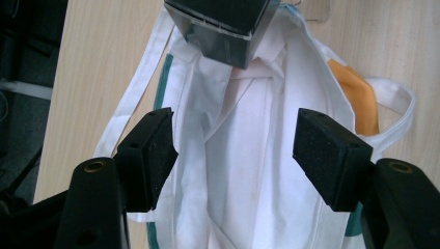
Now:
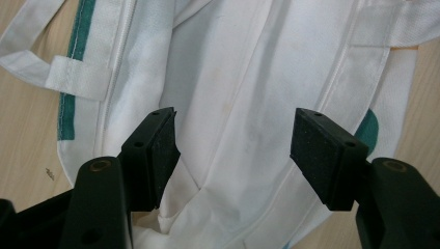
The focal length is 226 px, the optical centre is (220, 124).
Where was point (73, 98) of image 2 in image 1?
[153, 223]
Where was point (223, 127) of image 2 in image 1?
[255, 210]
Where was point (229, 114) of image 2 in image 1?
[258, 200]
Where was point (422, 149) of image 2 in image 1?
hidden
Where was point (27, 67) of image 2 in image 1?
hidden
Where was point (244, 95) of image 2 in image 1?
[265, 185]
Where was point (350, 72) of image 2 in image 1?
hidden
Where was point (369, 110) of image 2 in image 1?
hidden
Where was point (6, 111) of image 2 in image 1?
hidden
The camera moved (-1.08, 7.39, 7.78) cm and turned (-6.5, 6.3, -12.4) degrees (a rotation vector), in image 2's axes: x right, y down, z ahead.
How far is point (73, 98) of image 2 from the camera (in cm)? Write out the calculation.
In image 1: (153, 223)
Lens distortion: small
Without the rotation = (153, 223) rotated by (6.5, -6.3, 12.4) degrees = (111, 178)
Parallax in y = 178 - 98 = 80 px
Pixels from centre = 178 - 124 = 54 px
Depth = (focal length * move down - pixels from centre * move ahead) / parallax = (226 * 7.39 - 54 * 7.78) / 80 = (1670.14 - 420.12) / 80 = 1250.02 / 80 = 15.6 cm
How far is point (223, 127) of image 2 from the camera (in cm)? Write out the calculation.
In image 1: (255, 210)
Lens distortion: small
Without the rotation = (255, 210) rotated by (6.5, -6.3, 12.4) degrees = (214, 184)
Parallax in y = 184 - 127 = 57 px
Pixels from centre = 184 - 124 = 60 px
Depth = (focal length * move down - pixels from centre * move ahead) / parallax = (226 * 7.39 - 60 * 7.78) / 57 = (1670.14 - 466.8) / 57 = 1203.34 / 57 = 21.1 cm
